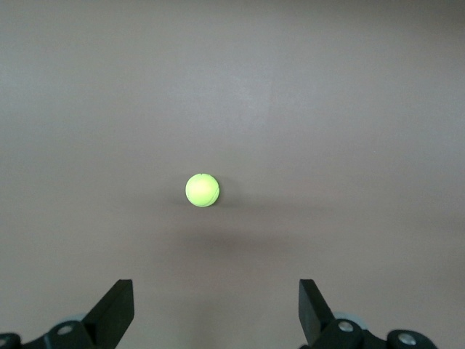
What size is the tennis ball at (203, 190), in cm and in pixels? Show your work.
Actual span ≈ 6.4 cm
Edges: (185, 190), (219, 190)
Span in pixels = 219 - 185 = 34 px
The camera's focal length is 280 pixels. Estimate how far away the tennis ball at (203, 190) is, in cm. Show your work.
Depth = focal length × actual span / span in pixels = 280 × 6.4 / 34 = 52.7 cm
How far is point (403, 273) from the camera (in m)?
0.591
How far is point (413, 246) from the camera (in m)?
0.583
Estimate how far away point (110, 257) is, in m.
0.608
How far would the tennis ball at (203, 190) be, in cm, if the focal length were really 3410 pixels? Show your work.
Depth = focal length × actual span / span in pixels = 3410 × 6.4 / 34 = 641.9 cm
